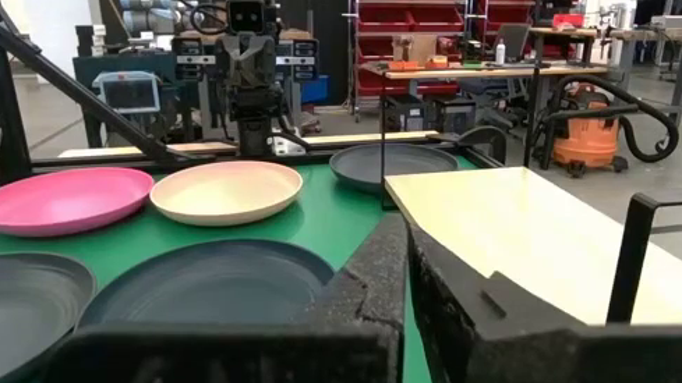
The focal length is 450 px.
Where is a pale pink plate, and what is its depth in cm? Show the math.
Pixel: (230, 192)
Endpoints: (152, 201), (301, 186)
Apparent size = sqrt((301 - 152)^2 + (201 - 186)^2) = 150 px
Physical size ≈ 18.2 cm
Depth = focal length * physical size / apparent size = 450 * 18.2 / 150 = 54.6 cm
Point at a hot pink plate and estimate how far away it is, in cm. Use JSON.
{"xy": [63, 204], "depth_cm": 57.2}
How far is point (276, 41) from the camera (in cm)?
58.4
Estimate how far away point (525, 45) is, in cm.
370.1
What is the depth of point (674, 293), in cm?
32.5
